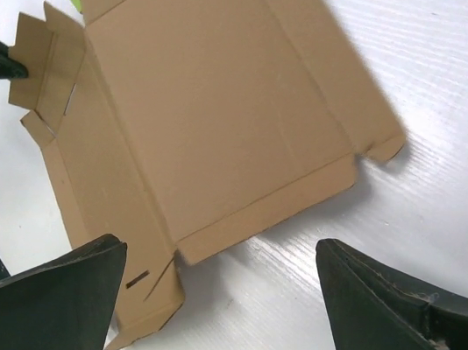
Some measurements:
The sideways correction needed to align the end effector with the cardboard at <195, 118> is 0.7 inches to the left.
